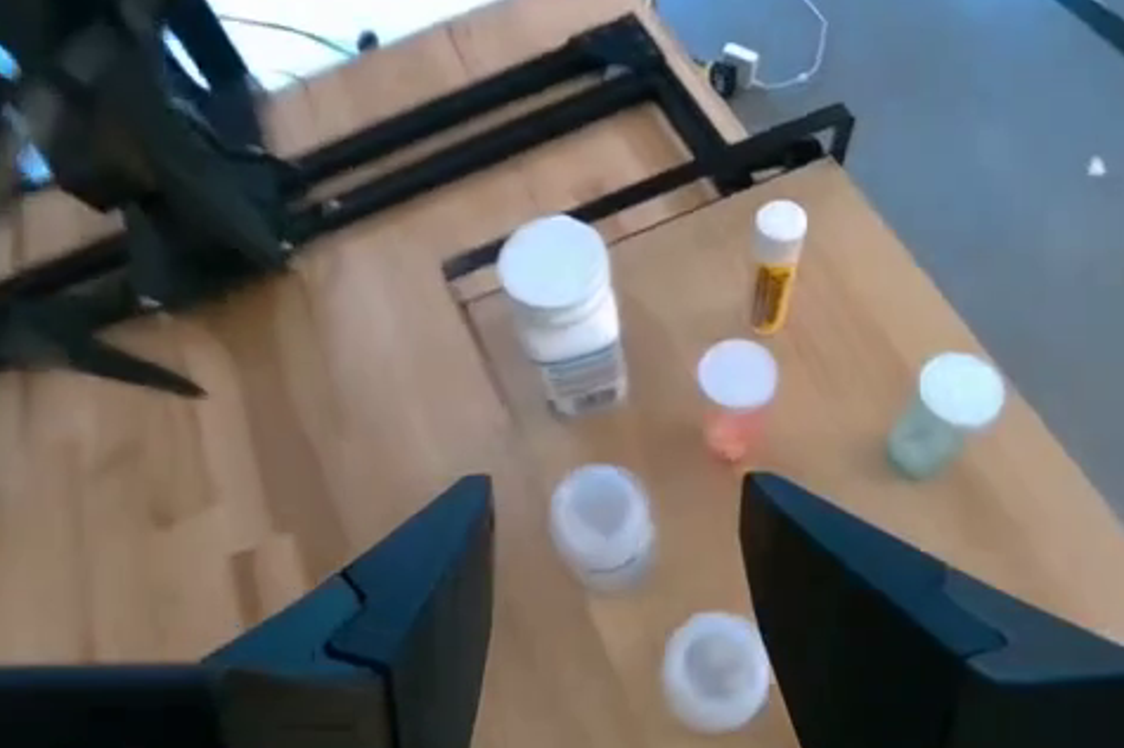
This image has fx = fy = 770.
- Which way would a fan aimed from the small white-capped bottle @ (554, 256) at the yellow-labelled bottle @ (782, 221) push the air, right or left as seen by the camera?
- Right.
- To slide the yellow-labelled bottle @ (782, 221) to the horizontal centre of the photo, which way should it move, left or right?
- Left.
